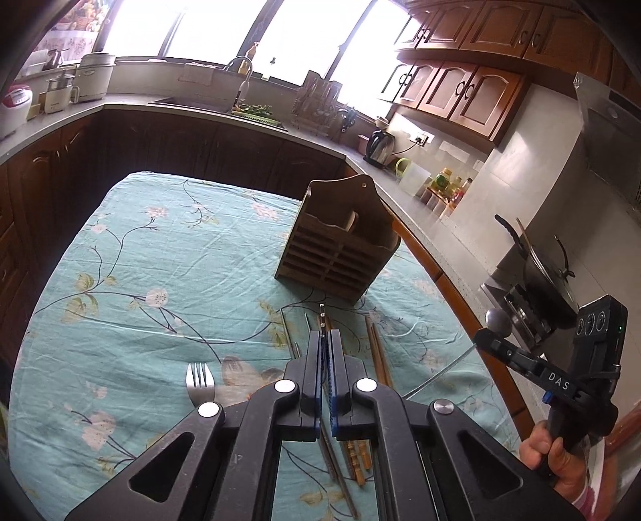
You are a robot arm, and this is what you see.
Looking at this image, is the brown wooden utensil holder seen at (339,245) placed to the right or the left of the stove seen at (526,316)? Format: JSON -> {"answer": "left"}
At a 7.5 cm opening, is the brown wooden utensil holder seen at (339,245) narrow enough for the gripper fingers? Format: JSON -> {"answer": false}
Along the camera's depth axis, is the brown wooden utensil holder seen at (339,245) farther or closer than the stove seen at (526,316)? Format: JSON -> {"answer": "closer"}
